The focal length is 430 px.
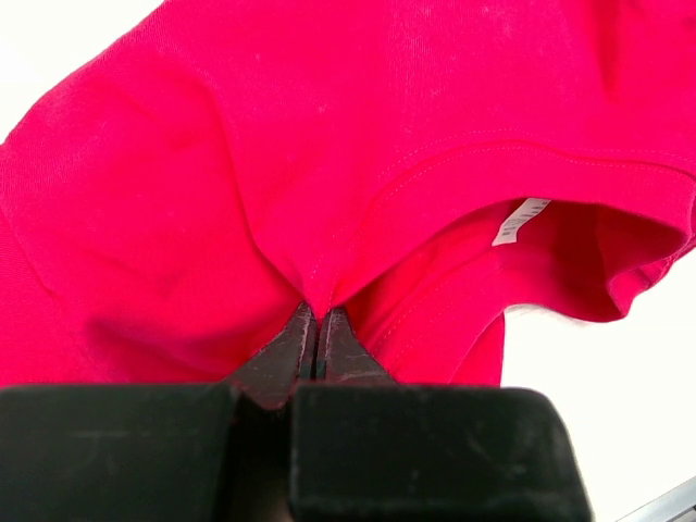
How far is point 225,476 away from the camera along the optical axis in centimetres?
4.0

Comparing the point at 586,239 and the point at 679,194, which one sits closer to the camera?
the point at 679,194

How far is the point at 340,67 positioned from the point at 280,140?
0.036 meters

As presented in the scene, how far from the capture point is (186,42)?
15.0 centimetres

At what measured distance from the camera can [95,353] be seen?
0.555ft

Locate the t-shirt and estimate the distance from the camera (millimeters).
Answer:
[250, 163], 156 millimeters

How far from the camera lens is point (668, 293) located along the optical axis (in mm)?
228

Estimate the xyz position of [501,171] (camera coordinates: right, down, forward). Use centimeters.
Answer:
(6.0, -3.4, 15.6)

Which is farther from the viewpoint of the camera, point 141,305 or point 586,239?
point 586,239

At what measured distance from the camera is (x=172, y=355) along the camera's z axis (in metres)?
0.176

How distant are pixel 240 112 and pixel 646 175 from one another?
149 mm

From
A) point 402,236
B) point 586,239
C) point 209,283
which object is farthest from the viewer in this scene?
point 586,239

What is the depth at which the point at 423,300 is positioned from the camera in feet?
0.649

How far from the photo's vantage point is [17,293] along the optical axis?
166mm

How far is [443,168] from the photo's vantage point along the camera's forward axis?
0.155 m

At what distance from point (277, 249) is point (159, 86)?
0.240 feet

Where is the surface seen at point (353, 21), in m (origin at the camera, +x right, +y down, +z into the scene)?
(0.005, -0.091, 0.158)

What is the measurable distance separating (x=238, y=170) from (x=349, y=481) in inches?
5.61

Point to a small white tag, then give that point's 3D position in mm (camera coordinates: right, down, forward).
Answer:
[520, 221], at (82, -20, 192)
